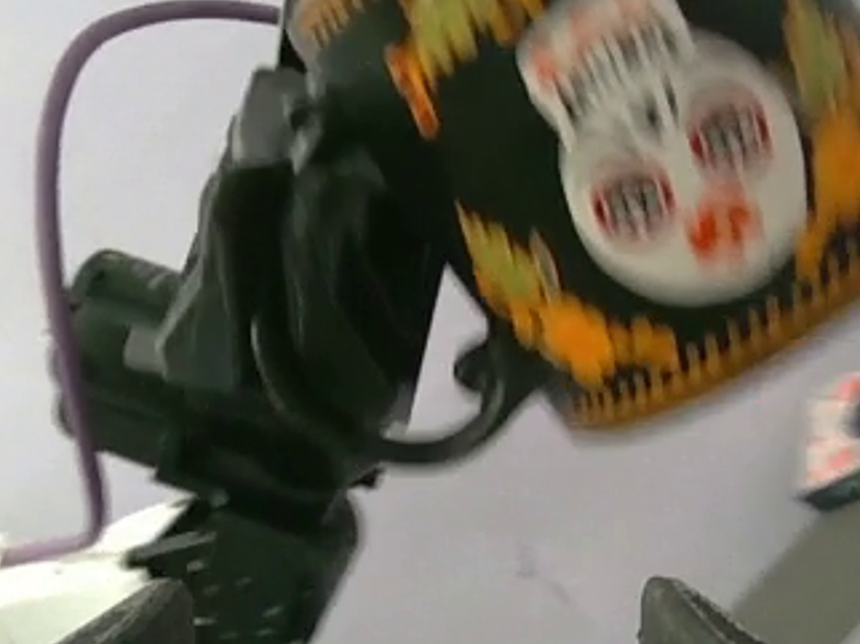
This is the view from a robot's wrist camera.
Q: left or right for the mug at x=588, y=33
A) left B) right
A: B
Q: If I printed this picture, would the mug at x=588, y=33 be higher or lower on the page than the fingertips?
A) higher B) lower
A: A
